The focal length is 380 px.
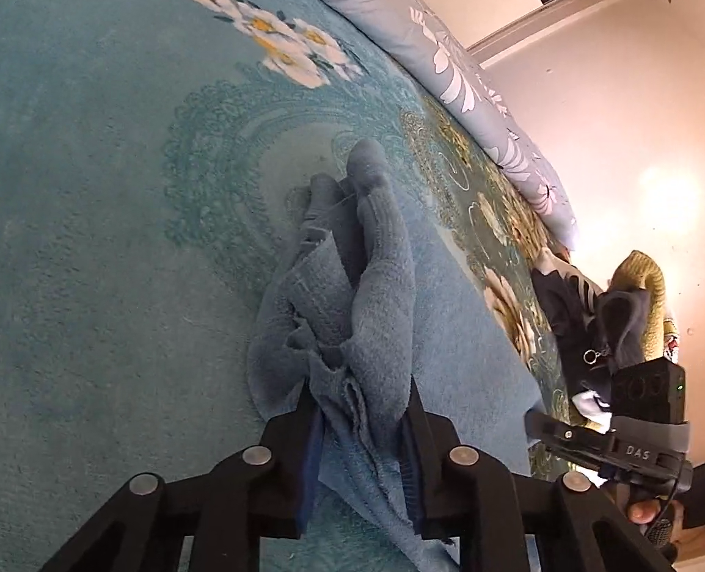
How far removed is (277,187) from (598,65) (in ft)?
10.94

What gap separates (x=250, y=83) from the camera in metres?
0.22

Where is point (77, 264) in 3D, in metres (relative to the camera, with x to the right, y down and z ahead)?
(-0.094, -0.007, 0.103)

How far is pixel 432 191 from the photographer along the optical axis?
14.38 inches

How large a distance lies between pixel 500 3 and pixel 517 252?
1.68m

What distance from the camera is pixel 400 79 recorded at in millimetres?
458

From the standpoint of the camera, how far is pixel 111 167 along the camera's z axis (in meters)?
0.12

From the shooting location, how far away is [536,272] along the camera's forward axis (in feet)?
1.80

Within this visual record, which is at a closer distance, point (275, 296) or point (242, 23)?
point (275, 296)

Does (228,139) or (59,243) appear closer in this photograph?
(59,243)

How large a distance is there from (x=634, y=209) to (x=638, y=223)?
10.2cm

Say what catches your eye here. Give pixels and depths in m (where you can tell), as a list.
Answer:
- garment (377, 283)
- teal floral blanket (41, 191): 0.097 m

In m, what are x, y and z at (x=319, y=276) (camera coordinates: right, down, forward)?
(-0.011, -0.003, 0.125)

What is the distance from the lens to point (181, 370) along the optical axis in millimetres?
119

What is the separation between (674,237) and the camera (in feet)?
5.24

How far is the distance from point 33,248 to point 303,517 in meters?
0.12

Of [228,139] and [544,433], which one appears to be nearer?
[228,139]

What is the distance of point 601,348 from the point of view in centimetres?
43.5
